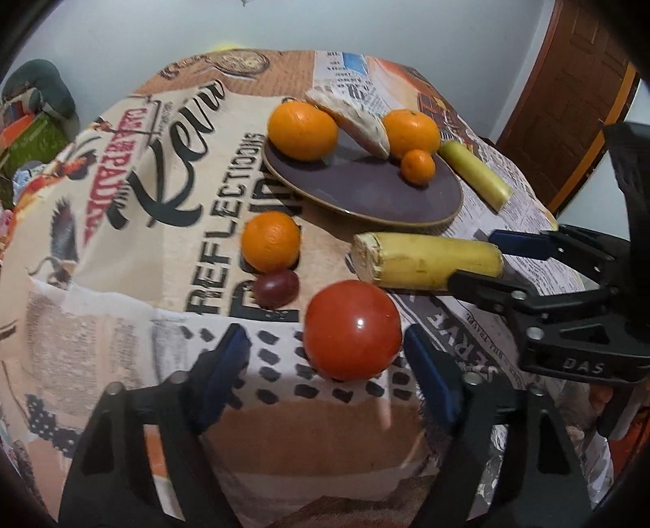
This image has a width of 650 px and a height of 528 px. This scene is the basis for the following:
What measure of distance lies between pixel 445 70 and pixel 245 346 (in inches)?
70.97

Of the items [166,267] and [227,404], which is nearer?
[227,404]

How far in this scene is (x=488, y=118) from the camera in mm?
1515

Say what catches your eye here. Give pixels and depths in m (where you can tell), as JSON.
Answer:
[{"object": "red tomato", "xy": [352, 329], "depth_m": 0.101}, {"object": "wooden door", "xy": [569, 101]}, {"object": "dark red grape", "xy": [276, 288], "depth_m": 0.137}]

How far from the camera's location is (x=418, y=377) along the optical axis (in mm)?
90

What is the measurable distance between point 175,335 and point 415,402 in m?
0.139

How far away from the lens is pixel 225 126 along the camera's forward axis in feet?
0.815

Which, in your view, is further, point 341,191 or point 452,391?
point 341,191

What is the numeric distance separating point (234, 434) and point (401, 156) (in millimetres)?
263

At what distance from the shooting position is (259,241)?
0.136 m

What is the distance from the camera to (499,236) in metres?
0.157

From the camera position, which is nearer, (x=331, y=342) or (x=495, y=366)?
(x=331, y=342)

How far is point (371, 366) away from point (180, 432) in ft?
0.261

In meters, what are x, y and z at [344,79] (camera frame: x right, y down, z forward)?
(0.035, -0.331, 0.368)

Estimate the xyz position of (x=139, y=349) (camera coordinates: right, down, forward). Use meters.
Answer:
(-0.103, 0.049, 0.103)

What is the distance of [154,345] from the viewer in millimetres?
112

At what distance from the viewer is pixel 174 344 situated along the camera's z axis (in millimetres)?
117

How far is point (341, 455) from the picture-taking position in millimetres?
93
